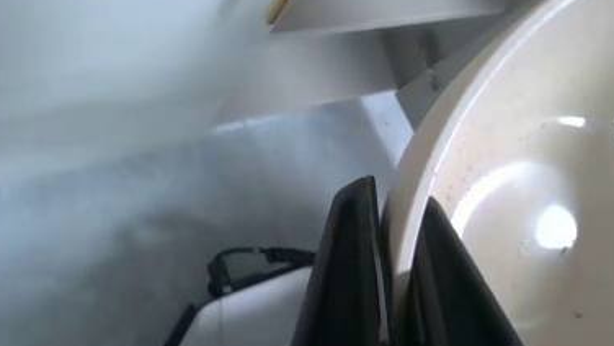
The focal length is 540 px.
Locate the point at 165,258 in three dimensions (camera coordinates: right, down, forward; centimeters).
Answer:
(-22.1, 13.5, 84.6)

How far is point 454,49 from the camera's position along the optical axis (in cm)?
77.1

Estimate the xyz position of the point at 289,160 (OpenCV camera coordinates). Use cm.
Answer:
(-2.8, -2.1, 94.0)

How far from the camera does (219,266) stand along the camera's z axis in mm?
831

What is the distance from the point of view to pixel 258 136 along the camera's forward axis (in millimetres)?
913

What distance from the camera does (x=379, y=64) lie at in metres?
0.918

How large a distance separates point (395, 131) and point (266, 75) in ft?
1.003

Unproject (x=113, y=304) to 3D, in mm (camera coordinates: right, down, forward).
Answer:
(-290, 198, 807)

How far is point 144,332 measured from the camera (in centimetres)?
82.1

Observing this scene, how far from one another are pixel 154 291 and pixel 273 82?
373mm

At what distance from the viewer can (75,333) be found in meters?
0.782

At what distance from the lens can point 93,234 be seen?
81.0cm

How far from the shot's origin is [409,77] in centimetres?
88.3

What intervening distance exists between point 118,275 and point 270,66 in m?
0.393

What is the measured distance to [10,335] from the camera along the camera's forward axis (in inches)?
29.43
